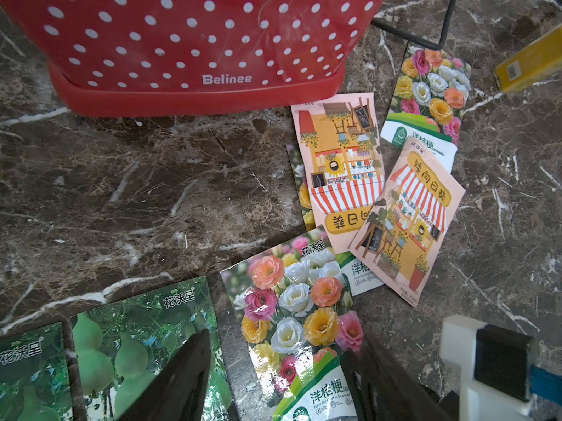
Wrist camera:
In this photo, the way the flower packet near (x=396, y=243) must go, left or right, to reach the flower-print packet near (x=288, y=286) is left.
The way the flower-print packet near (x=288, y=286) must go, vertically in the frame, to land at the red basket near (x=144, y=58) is up.
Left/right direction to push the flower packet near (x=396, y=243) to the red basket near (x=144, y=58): left.
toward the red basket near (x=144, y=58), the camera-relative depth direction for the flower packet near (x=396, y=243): closer
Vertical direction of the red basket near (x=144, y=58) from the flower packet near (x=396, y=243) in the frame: up
